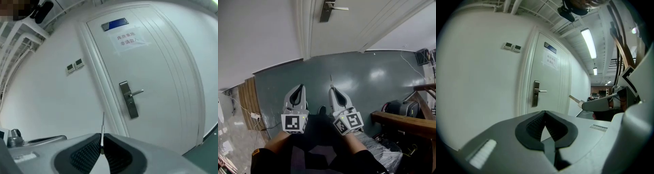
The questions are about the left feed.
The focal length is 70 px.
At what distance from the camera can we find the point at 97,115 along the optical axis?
622 millimetres

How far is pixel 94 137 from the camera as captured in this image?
0.270 ft

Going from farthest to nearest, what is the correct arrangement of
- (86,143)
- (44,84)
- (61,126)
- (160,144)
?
(44,84)
(61,126)
(160,144)
(86,143)

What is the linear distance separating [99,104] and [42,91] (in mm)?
747

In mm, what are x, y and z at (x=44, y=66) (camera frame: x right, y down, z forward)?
(-809, -290, 739)

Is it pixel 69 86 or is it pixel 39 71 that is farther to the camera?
pixel 39 71

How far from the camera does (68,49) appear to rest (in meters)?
0.712

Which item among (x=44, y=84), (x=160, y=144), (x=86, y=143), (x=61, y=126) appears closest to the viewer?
(x=86, y=143)

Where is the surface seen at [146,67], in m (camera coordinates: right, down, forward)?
(0.334, -0.182, 0.613)

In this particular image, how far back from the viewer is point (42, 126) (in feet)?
2.240

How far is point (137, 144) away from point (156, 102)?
0.646m

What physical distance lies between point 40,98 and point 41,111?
0.560 feet

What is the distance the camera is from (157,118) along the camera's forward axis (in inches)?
22.20

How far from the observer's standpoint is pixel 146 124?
22.48 inches

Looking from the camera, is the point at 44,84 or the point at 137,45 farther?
the point at 44,84

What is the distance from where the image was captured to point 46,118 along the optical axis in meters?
0.682

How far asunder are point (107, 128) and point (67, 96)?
504 mm

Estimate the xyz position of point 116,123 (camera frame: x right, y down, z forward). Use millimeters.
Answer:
(69, 313, 591)

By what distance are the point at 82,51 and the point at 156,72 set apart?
721 millimetres

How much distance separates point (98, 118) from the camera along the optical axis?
620 millimetres

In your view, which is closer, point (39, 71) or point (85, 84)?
point (85, 84)

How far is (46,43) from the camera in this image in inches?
30.64

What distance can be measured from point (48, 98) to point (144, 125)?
106.3cm
